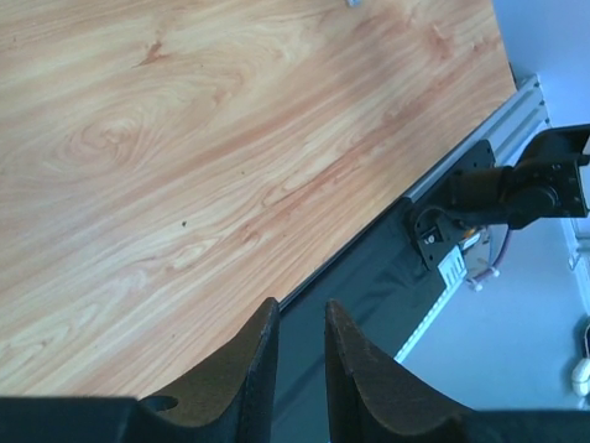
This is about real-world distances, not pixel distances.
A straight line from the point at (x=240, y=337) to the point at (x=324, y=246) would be 32.0 cm long.
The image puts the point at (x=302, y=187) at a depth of 40.7 cm.
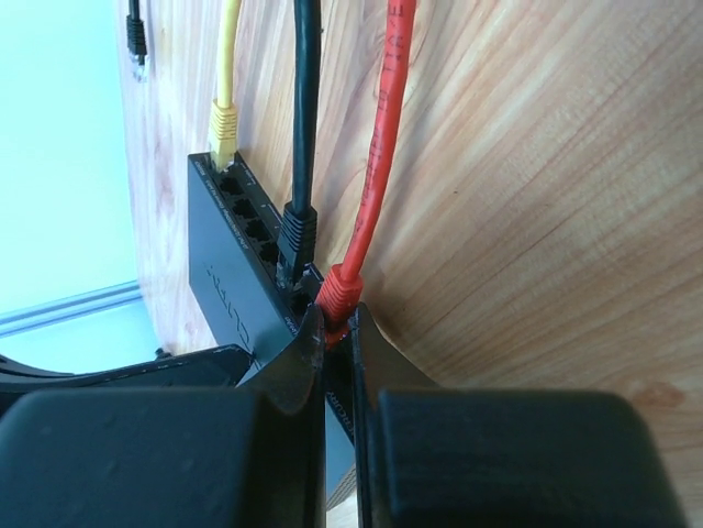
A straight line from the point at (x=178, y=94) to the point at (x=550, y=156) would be 26.4 cm long.
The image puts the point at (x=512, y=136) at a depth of 9.0 cm.
